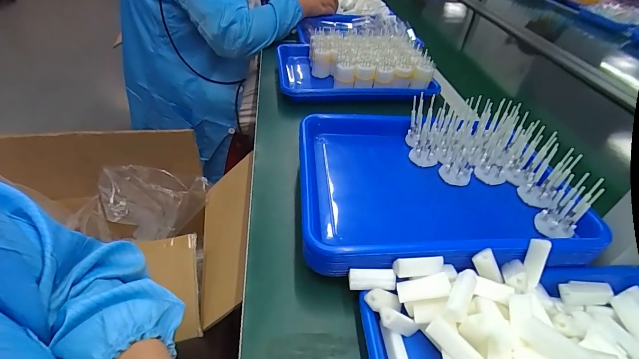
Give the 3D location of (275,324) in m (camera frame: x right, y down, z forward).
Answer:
(-0.043, 0.143, 0.321)

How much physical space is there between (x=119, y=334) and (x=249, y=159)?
496 mm

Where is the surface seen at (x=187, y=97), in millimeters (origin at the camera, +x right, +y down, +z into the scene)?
(-406, -252, 1000)

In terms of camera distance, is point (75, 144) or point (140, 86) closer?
point (75, 144)

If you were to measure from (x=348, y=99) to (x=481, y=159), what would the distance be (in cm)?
29.9

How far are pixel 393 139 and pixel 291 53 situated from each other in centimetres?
42.5

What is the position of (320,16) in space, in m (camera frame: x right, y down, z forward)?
(0.004, -0.504, 1.004)

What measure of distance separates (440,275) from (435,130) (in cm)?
21.8

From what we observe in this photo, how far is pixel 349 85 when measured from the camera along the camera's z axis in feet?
2.17

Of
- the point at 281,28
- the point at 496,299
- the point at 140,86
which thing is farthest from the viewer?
the point at 140,86

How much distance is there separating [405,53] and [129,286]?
64.6cm

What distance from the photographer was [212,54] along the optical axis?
0.95 metres

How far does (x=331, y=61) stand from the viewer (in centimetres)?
69.3

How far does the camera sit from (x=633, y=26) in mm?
1166

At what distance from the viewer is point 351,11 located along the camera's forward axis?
1102mm

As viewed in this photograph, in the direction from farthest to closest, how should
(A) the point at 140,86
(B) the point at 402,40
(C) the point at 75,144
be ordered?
(A) the point at 140,86 > (B) the point at 402,40 > (C) the point at 75,144

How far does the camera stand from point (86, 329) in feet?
0.74

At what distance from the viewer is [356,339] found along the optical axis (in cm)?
31.4

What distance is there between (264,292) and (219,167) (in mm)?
911

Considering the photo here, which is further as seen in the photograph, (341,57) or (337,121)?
(341,57)

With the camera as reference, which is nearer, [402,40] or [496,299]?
[496,299]

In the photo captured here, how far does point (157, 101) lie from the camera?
40.20 inches

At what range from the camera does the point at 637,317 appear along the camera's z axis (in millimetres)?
316
